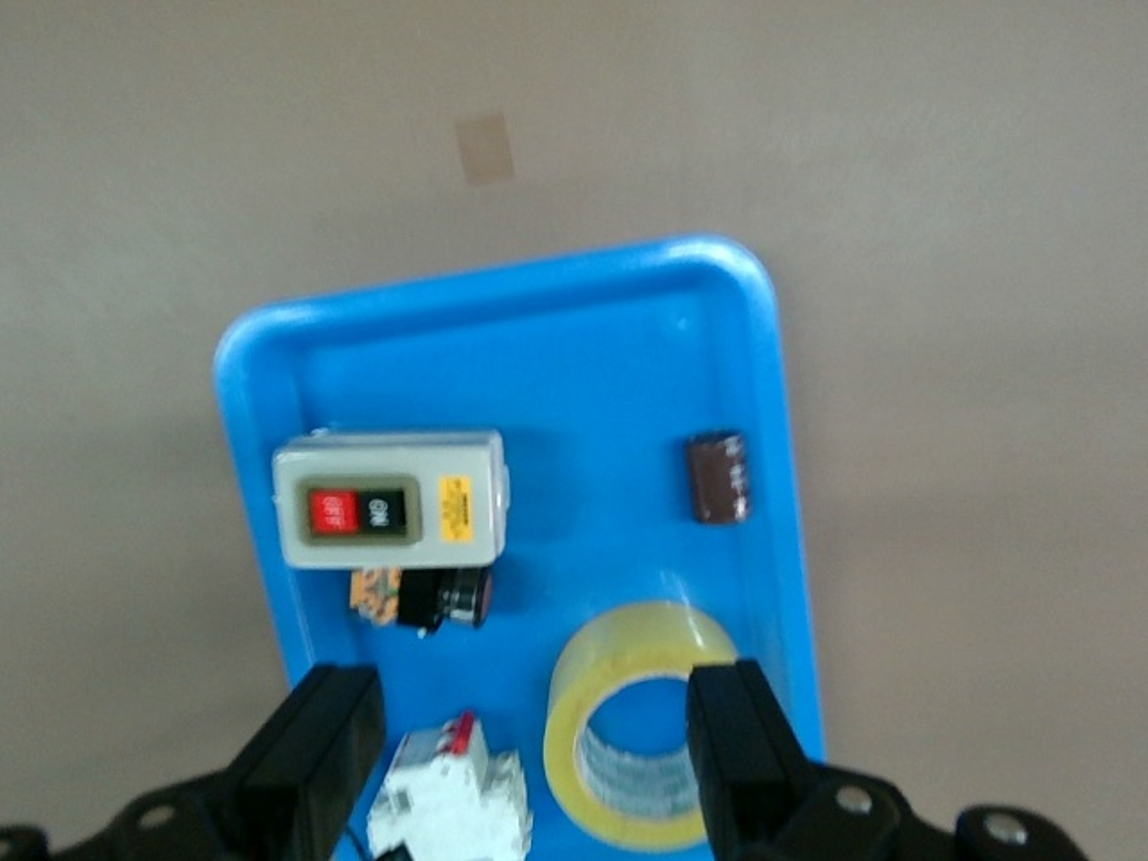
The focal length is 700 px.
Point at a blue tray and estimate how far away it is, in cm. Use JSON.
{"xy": [600, 357], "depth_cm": 35.0}
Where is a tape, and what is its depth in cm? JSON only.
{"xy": [632, 799], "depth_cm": 35.7}
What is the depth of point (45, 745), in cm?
38.8
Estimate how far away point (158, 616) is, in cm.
37.5
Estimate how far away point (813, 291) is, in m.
0.34
